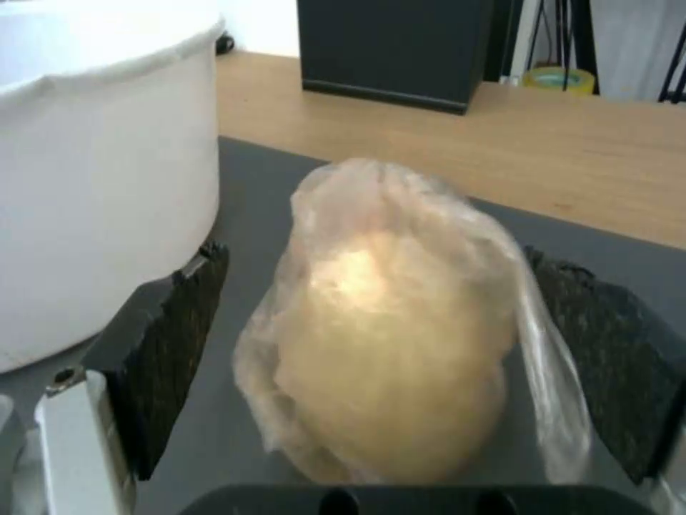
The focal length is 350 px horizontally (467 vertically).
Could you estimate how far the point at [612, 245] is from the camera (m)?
0.212m.
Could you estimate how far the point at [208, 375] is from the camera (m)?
0.149m.
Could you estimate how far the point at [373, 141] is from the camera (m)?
0.327m.
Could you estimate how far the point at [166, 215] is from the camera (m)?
0.183m.
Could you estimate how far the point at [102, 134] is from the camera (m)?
0.139m.
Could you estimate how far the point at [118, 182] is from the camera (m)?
0.153m.
